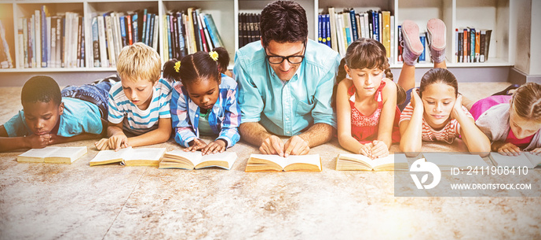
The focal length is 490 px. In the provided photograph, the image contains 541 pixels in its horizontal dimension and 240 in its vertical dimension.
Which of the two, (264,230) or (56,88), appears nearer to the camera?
(264,230)

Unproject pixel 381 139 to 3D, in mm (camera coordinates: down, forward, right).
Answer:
(84, 2108, 478)

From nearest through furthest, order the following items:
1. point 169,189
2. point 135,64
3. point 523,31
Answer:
1. point 169,189
2. point 135,64
3. point 523,31

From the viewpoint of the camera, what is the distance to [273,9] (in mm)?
2036

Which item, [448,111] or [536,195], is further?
[448,111]

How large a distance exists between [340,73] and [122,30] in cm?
217

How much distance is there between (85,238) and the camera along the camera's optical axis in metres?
1.49

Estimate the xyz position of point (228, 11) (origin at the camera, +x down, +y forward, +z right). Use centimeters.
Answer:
(-88, 400, -35)

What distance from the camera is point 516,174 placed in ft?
6.09

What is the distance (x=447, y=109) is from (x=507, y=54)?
2.05m

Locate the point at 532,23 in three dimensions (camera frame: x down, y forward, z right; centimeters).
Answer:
(-66, 334, 178)

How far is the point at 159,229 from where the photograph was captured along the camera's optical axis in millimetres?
1533

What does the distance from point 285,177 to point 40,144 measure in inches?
46.8

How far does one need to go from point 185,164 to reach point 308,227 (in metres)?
0.73

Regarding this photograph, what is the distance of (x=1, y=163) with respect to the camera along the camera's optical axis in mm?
2177

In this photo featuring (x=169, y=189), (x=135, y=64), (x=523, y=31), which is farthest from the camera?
(x=523, y=31)

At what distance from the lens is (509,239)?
1401 mm

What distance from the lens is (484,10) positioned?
12.5 feet

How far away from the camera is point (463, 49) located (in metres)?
3.68

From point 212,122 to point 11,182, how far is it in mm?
887

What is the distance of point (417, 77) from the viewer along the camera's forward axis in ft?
12.1

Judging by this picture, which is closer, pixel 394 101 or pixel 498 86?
pixel 394 101

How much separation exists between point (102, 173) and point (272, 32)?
35.7 inches
